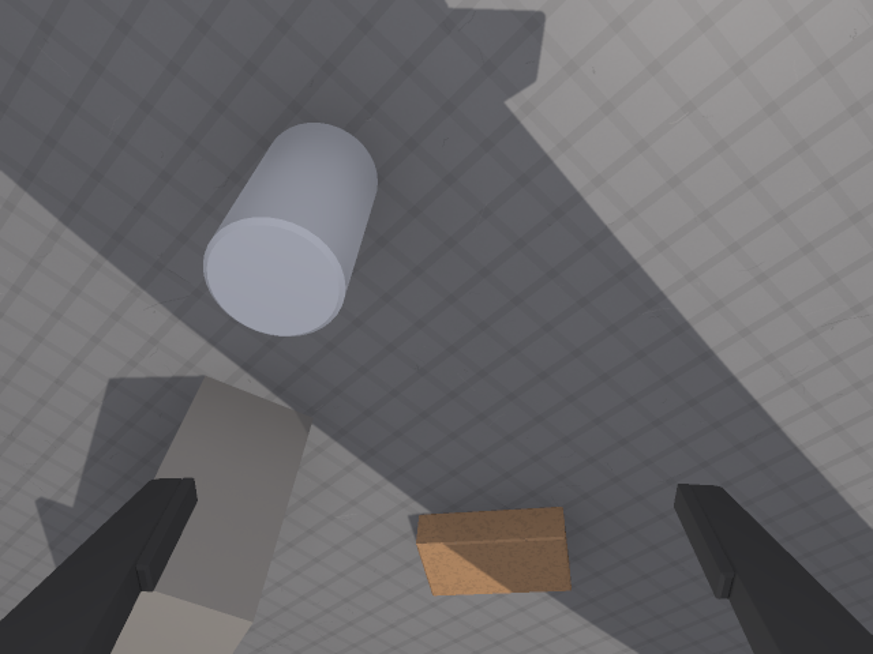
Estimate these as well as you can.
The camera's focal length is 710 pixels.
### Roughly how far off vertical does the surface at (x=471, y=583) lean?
90°

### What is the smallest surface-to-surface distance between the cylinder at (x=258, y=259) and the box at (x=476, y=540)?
14.5 centimeters

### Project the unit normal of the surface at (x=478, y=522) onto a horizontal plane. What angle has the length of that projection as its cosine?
0°

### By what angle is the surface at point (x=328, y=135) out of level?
90°

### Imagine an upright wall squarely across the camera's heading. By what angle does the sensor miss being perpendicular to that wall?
38°

